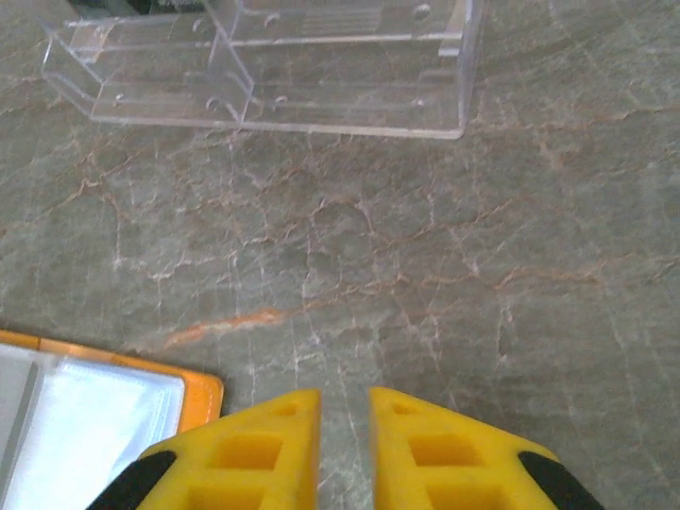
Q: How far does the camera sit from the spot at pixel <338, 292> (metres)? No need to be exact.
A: 0.16 m
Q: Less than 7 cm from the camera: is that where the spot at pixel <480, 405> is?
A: no
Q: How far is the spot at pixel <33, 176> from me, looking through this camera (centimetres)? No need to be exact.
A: 23 cm
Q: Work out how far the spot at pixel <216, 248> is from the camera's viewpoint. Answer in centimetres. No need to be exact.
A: 18 cm
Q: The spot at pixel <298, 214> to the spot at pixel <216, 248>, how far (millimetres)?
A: 39 mm
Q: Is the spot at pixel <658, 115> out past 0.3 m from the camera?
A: no
